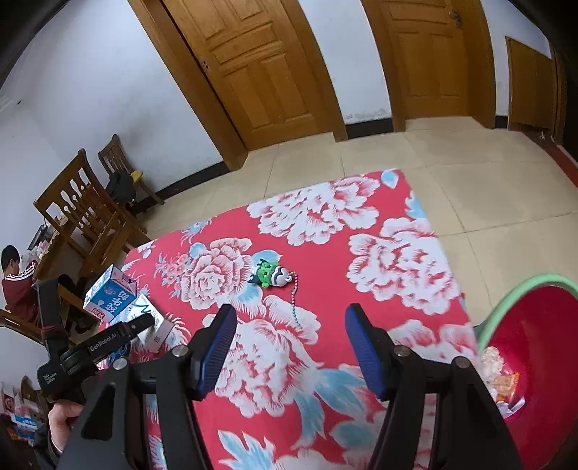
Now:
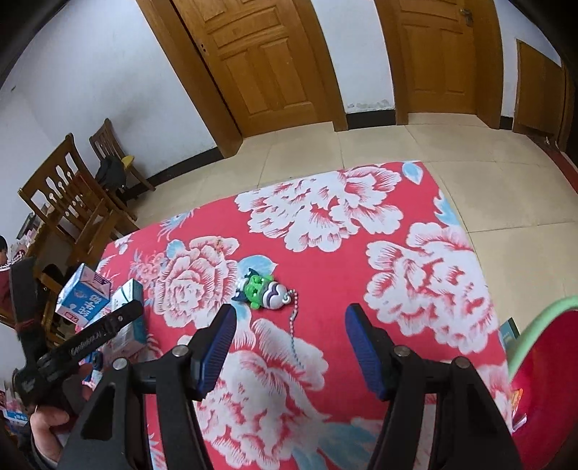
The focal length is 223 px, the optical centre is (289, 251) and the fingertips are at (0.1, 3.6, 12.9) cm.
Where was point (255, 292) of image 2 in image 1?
[265, 274]
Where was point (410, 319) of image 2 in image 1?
[382, 288]
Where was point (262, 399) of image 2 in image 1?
[271, 355]
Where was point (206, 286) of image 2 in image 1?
[226, 276]
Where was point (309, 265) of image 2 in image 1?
[306, 254]
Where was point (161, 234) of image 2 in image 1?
[183, 239]
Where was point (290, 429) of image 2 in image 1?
[293, 377]
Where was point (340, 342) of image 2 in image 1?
[329, 307]
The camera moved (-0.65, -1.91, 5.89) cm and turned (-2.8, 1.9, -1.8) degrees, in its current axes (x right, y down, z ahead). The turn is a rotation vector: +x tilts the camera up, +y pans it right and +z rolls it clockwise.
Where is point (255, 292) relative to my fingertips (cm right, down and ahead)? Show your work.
Match in image 1: (265, 274)
Lens distortion: small
Without the rotation = (265, 274) rotated by (2.8, -1.9, 1.8) degrees = (257, 262)
Parallax in y = 262 - 292 = -30 px
Pixels from centre = 262 - 251 = 11 px
Depth = (focal length · move down - pixels from centre · move ahead) / parallax = (223 · (-1.91) - 11 · 5.89) / (-30) = (-425.93 - 64.79) / (-30) = -490.72 / (-30) = 16.4 cm
Right of the camera = (x - centre x) · depth / focal length = (255 - 289) · 16.4 / 223 = -2.5 cm
Down from the camera = (y - centre y) · depth / focal length = (292 - 251) · 16.4 / 223 = 3.0 cm
Offset = (right, down, depth) - fingertips = (-2.5, 3.0, 16.4) - (0.1, 3.6, 12.9) = (-2.6, -0.6, 3.5) cm
Between the fingers? no
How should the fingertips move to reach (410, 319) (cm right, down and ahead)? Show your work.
Match in image 1: (382, 288)
Lens distortion: too large to triangulate
Depth by eye ≈ 13.0 cm
Right of the camera ≈ 8.2 cm
Down from the camera ≈ 4.6 cm
Offset = (right, down, depth) - fingertips = (8.2, 4.6, 13.0) - (0.1, 3.6, 12.9) = (8.1, 1.0, 0.1) cm
Between the fingers? no
